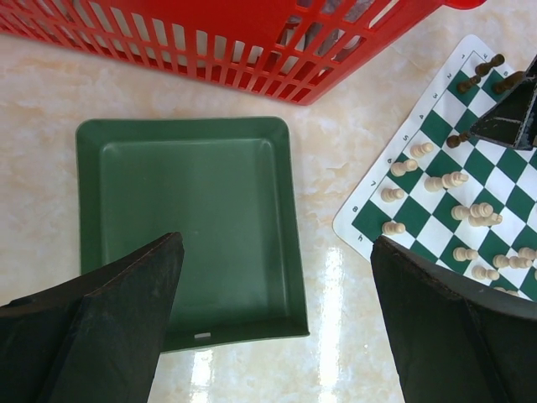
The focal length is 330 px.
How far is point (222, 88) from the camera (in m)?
0.358
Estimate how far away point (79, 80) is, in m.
0.329
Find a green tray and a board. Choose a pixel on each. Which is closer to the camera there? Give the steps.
Green tray: pixel (193, 210), depth ≈ 33.6 cm
Board: pixel (433, 238), depth ≈ 38.6 cm
Comparison: 33.6 < 38.6
Answer: green tray
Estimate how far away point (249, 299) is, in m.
0.335
